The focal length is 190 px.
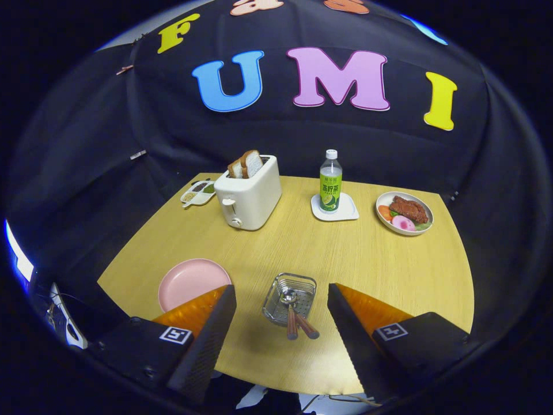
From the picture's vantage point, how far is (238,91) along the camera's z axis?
23.02 inches

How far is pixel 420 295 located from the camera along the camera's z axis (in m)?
0.28

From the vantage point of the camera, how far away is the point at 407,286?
12.29 inches

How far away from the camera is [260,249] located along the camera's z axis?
1.603ft

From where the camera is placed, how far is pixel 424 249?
1.259 feet

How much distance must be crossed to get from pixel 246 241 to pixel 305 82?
2.066 ft

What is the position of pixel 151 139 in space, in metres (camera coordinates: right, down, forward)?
(-0.709, -0.450, 0.829)

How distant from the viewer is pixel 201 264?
449mm

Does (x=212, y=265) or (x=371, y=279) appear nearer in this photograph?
(x=371, y=279)

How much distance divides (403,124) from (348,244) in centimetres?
53.2

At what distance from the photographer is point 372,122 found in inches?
21.50

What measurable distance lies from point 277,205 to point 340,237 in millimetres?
254

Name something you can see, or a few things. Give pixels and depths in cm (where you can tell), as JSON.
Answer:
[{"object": "small condiment dish", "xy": [197, 192], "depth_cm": 77.1}, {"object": "green bottle", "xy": [331, 182], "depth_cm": 48.6}, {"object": "white toaster", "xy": [249, 196], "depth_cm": 47.1}, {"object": "pink plate", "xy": [190, 282], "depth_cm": 40.5}, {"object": "wire cutlery holder", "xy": [289, 298]}]

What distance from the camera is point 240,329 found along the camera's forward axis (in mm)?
296

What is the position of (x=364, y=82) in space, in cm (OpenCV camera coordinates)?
(28.4, -48.5, 44.0)

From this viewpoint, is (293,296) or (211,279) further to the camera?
(211,279)

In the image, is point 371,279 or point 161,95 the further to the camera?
point 161,95

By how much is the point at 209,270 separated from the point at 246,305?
0.479 ft
